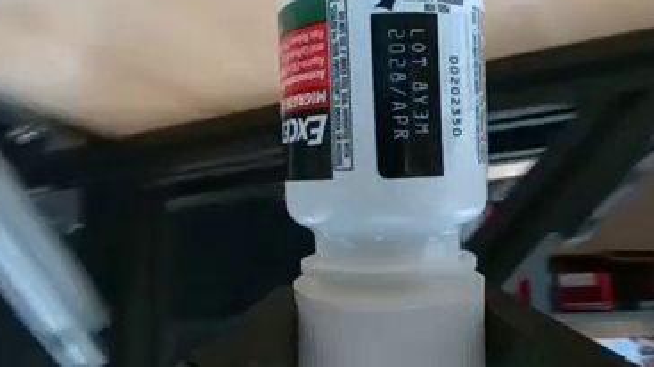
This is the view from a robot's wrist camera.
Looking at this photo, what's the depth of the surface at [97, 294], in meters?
0.263 m
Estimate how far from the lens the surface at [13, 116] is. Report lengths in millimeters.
240 mm
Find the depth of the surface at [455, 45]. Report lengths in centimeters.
8.5 cm
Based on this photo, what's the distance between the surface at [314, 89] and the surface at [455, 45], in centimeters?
2.2 cm
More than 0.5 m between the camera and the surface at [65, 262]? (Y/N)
N
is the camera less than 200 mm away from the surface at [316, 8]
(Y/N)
Y
